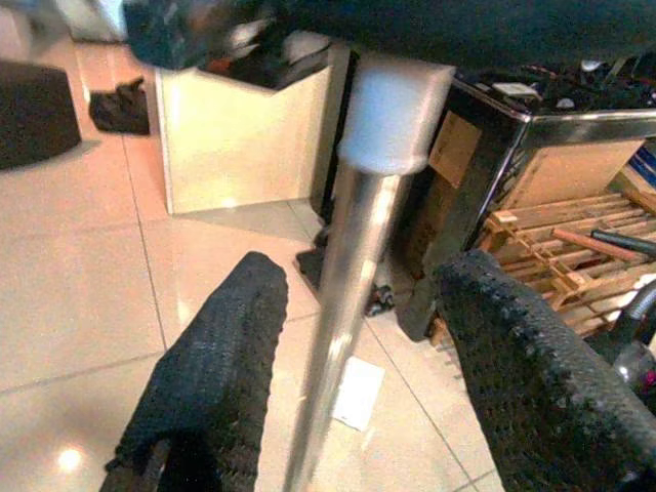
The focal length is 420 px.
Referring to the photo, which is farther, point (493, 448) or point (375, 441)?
point (375, 441)

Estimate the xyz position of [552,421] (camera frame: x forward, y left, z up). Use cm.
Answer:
(6.0, -3.3, -2.6)

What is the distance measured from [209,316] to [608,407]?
61 mm

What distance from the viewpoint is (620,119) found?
0.934 m

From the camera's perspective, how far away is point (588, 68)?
1.003 m

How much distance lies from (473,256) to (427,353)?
1.152 m

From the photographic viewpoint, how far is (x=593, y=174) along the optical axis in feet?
3.583

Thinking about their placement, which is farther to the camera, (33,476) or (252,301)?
(33,476)

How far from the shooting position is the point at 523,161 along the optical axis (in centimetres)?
89.9

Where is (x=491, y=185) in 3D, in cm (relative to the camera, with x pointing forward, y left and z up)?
(89.3, -35.2, 12.4)

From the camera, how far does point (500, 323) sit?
0.076 metres

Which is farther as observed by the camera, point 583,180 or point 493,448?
point 583,180

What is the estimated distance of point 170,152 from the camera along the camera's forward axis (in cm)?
135.9

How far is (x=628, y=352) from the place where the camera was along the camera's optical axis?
908 millimetres

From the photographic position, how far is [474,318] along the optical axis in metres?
0.082

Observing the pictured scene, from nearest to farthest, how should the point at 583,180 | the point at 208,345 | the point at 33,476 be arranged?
the point at 208,345 < the point at 33,476 < the point at 583,180

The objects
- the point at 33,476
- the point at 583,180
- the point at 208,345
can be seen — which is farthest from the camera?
the point at 583,180

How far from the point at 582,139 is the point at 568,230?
205mm

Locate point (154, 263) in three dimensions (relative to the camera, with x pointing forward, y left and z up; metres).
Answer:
(1.304, 0.548, -0.068)

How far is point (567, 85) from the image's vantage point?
1039 mm

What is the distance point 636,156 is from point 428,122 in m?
1.475

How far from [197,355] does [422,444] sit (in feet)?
3.415

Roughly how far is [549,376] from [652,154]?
1594 millimetres
